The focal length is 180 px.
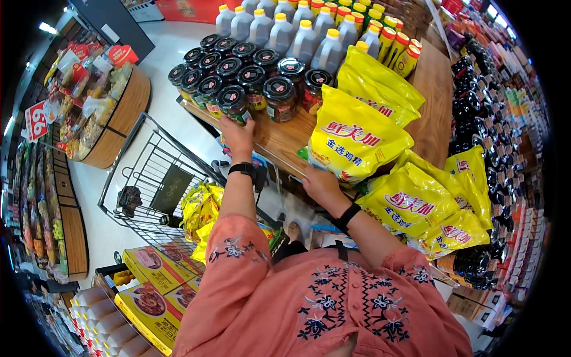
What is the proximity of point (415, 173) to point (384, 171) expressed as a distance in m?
0.166

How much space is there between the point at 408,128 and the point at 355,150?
7.68 inches

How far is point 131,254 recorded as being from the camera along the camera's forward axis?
32.30 inches

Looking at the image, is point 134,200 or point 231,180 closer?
point 231,180

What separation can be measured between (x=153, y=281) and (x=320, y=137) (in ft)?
3.851

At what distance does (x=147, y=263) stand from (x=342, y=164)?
128.0cm

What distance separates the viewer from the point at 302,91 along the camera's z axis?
1.772ft

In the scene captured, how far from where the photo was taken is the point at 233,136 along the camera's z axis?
0.486m

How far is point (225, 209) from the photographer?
39.0 cm

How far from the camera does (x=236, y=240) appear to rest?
30.9 centimetres

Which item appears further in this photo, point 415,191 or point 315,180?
point 315,180

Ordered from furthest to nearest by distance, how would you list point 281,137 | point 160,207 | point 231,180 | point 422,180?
point 160,207 > point 281,137 > point 231,180 > point 422,180

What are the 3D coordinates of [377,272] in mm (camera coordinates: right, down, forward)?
(206, 191, 287)

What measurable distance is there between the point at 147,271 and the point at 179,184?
64.0 cm

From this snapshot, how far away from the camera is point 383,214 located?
0.389m

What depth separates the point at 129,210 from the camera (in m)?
0.626

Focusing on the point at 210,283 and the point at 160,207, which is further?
the point at 160,207

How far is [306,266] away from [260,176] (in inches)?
10.39

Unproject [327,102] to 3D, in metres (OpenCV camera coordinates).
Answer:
(0.105, -0.149, 0.337)

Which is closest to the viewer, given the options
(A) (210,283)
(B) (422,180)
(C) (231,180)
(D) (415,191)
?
(A) (210,283)

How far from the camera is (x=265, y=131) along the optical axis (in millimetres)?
589

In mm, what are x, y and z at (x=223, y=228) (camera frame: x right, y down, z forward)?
(-100, 100, 338)

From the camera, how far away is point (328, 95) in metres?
0.321
